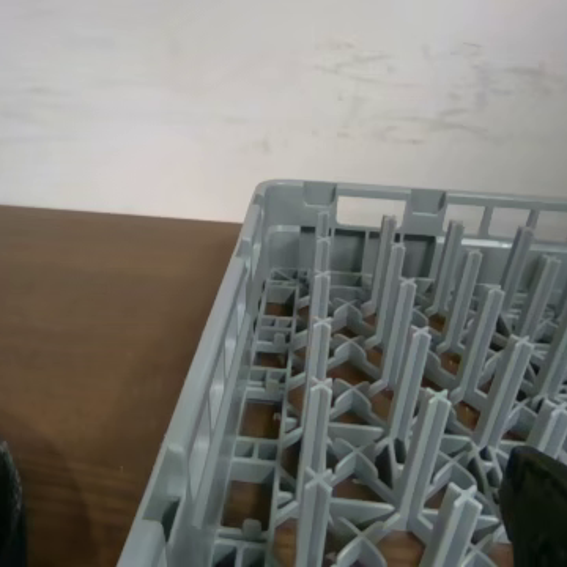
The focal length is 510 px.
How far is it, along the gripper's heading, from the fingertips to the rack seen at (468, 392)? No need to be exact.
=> I'd say 22 centimeters.
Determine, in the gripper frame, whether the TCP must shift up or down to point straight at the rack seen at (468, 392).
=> It's down.
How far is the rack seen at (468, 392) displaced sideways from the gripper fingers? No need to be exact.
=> That's 15 centimeters to the right.
